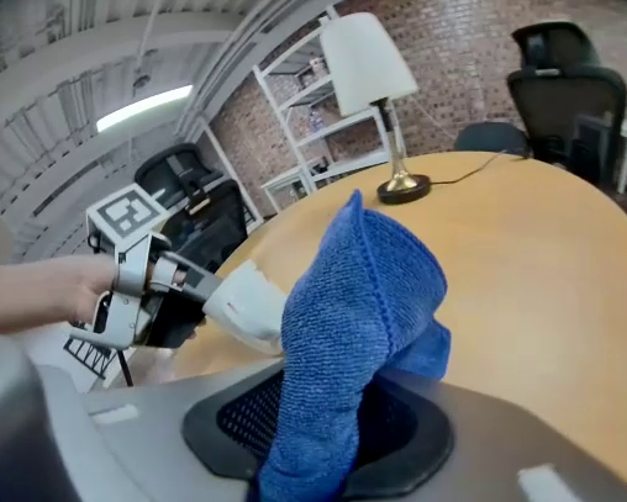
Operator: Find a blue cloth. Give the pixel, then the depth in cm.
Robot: (358,312), 6.2cm
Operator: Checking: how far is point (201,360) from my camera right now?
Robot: 25.8cm.
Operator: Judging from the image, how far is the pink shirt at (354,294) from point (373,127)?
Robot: This photo doesn't show any pink shirt.
